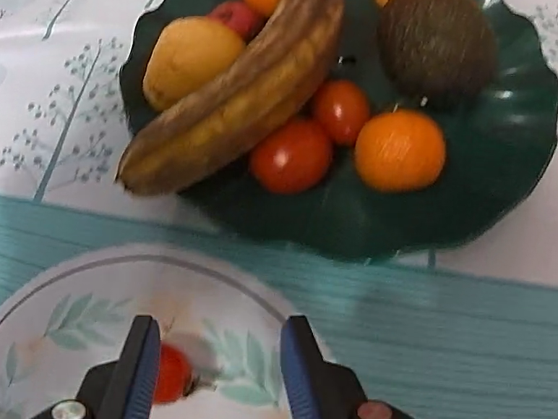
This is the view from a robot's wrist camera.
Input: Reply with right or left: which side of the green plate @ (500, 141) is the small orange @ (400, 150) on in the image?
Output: Left.
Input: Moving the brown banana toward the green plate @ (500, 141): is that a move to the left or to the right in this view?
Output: Right.
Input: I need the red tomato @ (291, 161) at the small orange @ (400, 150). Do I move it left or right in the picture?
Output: Right.
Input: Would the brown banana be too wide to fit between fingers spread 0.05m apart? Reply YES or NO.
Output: NO.
